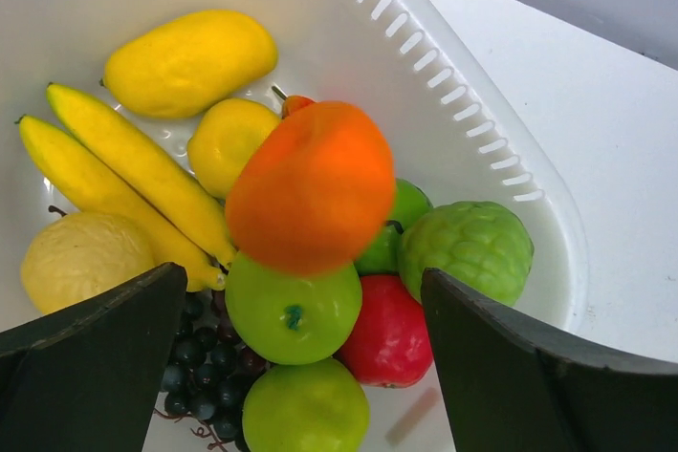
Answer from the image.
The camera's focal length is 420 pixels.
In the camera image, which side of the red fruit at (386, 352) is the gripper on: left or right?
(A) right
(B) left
B
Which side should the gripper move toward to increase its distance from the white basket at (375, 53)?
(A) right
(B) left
B
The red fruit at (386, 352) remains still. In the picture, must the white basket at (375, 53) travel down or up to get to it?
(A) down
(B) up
A
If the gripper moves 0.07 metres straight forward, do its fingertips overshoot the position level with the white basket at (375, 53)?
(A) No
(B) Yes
A
